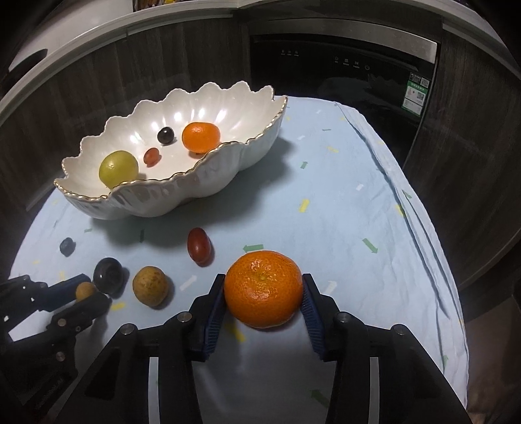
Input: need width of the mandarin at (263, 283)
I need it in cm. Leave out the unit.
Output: 4.1
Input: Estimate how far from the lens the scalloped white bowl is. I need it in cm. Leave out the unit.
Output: 23.6
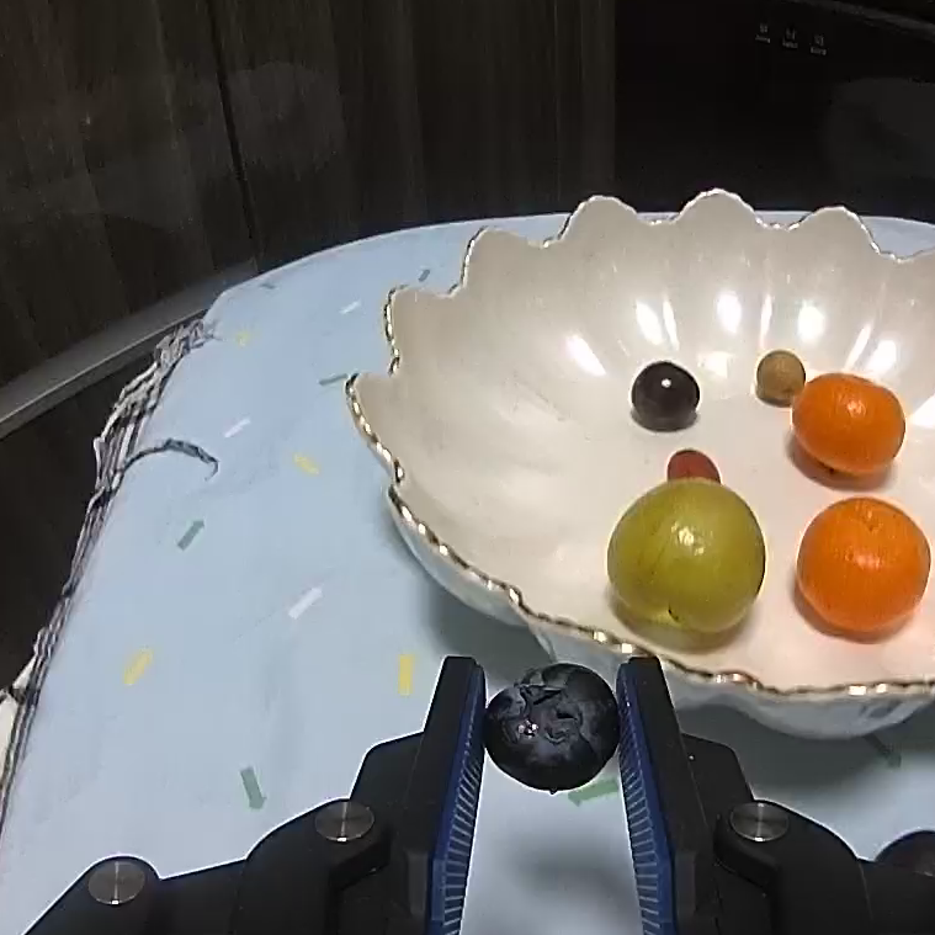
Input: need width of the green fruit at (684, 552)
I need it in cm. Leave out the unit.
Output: 4.7
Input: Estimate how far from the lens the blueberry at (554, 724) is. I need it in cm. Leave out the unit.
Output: 10.8
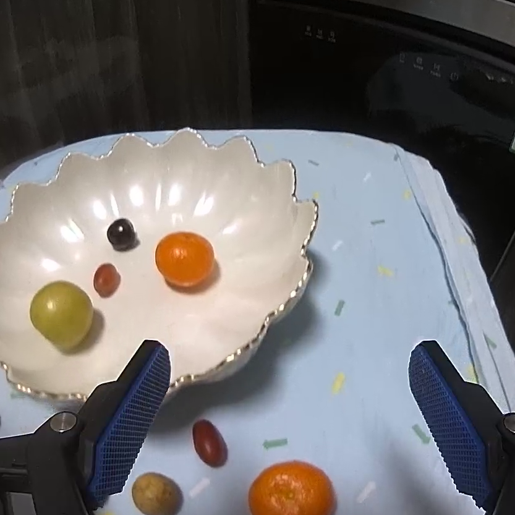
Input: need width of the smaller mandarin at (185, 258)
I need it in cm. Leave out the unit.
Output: 4.5
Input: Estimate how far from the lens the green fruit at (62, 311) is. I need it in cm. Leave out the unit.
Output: 22.0
